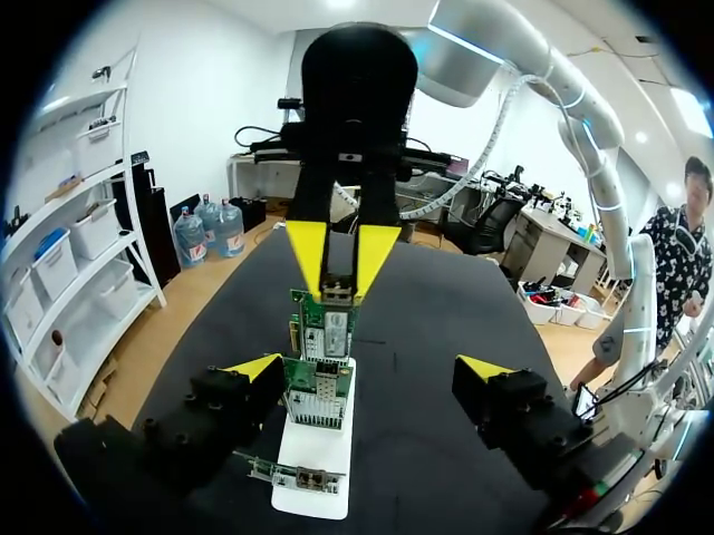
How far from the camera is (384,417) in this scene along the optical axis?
0.257 m

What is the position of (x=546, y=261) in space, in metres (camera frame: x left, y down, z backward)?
(-1.517, -0.094, -1.581)

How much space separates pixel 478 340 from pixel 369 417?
0.249 m

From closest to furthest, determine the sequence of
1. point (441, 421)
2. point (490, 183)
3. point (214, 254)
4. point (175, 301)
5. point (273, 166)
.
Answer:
point (441, 421) < point (175, 301) < point (214, 254) < point (490, 183) < point (273, 166)

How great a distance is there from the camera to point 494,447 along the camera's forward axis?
0.191ft

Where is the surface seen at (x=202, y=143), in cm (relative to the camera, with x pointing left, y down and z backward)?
(165.8, -129.6, -164.9)

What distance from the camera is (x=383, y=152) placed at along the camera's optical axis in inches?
5.85

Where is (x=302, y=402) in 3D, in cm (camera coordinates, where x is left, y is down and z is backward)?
(5.8, 11.7, -18.1)

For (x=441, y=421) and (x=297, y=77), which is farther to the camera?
(x=297, y=77)

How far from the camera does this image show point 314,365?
6.01 inches

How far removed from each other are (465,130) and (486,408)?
322.7 cm

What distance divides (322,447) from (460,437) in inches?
6.87

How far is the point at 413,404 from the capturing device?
278 millimetres

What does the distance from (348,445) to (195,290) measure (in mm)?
1700

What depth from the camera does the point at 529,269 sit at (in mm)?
1634

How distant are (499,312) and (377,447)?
0.392m

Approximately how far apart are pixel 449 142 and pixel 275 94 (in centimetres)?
244.1

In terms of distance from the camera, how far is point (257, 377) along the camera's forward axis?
80 millimetres

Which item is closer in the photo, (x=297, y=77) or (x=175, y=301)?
(x=175, y=301)

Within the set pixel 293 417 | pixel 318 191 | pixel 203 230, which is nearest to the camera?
pixel 318 191

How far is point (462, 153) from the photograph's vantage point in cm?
256.0

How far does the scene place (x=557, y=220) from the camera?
1.980 metres

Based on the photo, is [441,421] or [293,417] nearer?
[293,417]
